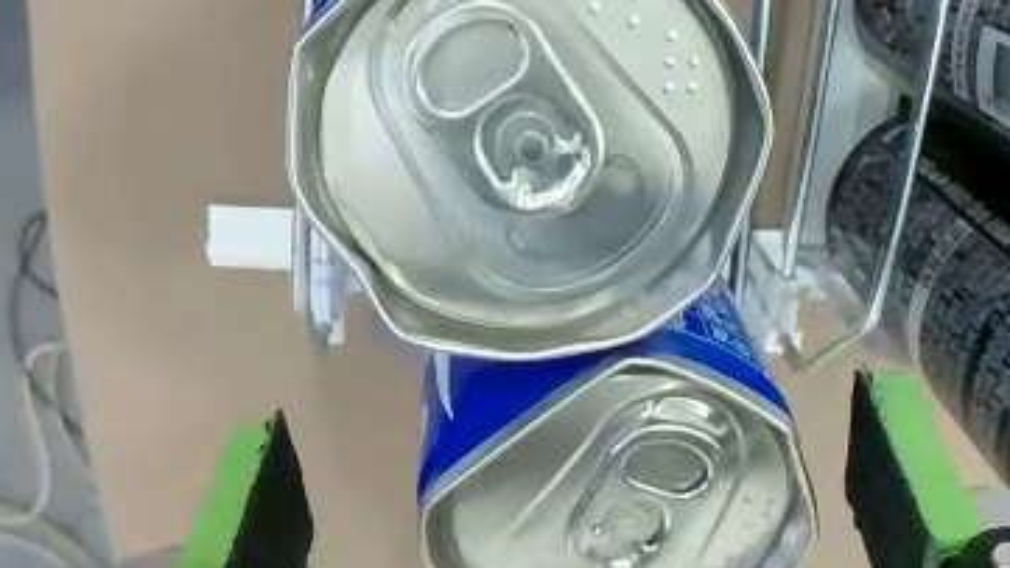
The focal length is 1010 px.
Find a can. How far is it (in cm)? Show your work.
Location: (619, 493)
Opposite edges: (422, 535), (797, 444)
Size in pixels = √((797 - 422)² + (535 - 444)²) = 386 px
Real size ≈ 4.9 cm
Depth = focal length · real size / size in pixels = 1010 · 4.9 / 386 = 12.8 cm
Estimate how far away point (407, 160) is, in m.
0.10
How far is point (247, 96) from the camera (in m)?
0.25
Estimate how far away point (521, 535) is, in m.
0.12
